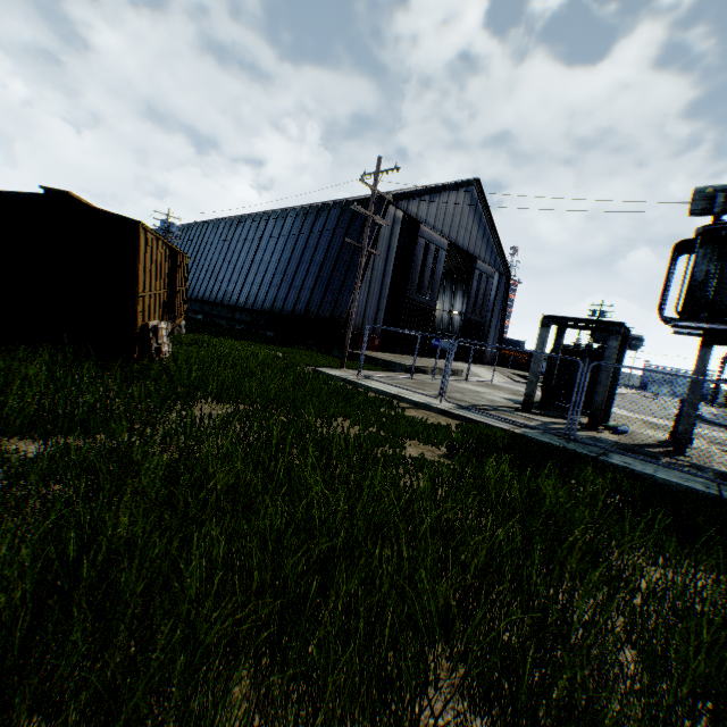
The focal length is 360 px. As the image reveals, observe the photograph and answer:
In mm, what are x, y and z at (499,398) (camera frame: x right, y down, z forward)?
(6150, 1570, 16469)

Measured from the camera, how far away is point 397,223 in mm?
26672

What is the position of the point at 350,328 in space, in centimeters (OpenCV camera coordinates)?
(-60, -160, 1677)

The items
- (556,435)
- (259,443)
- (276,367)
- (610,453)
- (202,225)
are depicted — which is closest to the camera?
(259,443)

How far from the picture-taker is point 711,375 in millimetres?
74438

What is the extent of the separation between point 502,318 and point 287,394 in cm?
4008

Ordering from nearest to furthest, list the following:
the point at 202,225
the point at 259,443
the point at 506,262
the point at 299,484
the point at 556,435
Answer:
the point at 299,484 → the point at 259,443 → the point at 556,435 → the point at 506,262 → the point at 202,225

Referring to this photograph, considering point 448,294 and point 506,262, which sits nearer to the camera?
point 506,262

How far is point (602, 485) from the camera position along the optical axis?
243 inches

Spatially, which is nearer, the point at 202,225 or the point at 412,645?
the point at 412,645

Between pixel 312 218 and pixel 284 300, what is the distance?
23.8 feet

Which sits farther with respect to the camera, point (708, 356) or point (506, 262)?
point (506, 262)

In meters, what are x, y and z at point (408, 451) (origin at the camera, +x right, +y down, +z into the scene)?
(0.84, 1.64, 6.77)

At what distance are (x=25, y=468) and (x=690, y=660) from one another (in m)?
5.33

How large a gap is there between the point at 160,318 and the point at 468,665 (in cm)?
1260

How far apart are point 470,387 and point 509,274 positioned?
28.5 m

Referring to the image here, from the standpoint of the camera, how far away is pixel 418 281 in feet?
101

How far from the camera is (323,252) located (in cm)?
2773

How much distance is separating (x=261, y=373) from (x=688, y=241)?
13803mm

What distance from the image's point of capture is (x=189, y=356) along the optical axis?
1159cm

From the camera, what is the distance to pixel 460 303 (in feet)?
155

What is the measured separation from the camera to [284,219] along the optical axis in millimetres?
32438

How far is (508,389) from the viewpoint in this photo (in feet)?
72.6
